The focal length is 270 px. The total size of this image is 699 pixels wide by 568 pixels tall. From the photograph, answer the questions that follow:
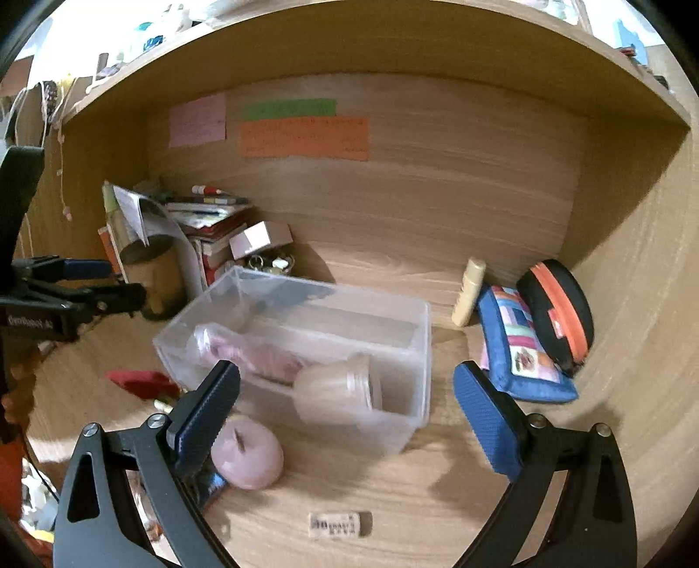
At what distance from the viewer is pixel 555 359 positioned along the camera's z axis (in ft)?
0.74

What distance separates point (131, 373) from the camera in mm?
195

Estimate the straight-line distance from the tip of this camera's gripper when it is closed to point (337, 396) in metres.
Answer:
0.08

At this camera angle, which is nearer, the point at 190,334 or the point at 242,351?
the point at 242,351

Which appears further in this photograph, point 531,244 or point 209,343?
point 531,244

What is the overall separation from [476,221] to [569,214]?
15.8 centimetres

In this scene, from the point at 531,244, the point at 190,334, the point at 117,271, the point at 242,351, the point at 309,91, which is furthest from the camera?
the point at 117,271

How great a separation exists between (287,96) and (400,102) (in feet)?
0.54

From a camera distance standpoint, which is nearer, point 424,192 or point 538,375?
point 538,375

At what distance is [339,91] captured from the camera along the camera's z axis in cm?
29.7

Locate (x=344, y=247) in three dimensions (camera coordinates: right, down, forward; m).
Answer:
(-0.003, -0.067, 0.419)

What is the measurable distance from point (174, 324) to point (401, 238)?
32.0 cm

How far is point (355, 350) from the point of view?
0.34 m

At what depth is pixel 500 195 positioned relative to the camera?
0.31m

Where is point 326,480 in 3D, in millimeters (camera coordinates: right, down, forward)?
(-17, 164, 191)

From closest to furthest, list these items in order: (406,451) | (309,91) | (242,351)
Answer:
(242,351) < (406,451) < (309,91)

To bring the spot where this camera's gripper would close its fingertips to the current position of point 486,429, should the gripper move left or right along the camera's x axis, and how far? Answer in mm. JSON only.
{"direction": "right", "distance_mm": 47}

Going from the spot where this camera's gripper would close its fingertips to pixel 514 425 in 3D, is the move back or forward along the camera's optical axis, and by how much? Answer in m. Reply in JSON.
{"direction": "back", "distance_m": 0.068}

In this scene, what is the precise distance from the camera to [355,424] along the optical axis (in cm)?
19.3

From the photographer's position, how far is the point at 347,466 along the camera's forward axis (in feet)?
0.67

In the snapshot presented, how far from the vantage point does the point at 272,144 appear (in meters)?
0.36

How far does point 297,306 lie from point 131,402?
0.25 metres

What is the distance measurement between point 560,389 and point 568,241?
0.713 ft

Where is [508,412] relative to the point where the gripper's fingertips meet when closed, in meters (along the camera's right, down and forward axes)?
(0.050, 0.002, -0.061)

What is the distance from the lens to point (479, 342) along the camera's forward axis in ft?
1.15

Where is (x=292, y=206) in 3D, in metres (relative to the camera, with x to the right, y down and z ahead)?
(-0.085, -0.132, 0.405)

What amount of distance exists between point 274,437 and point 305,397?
5.3cm
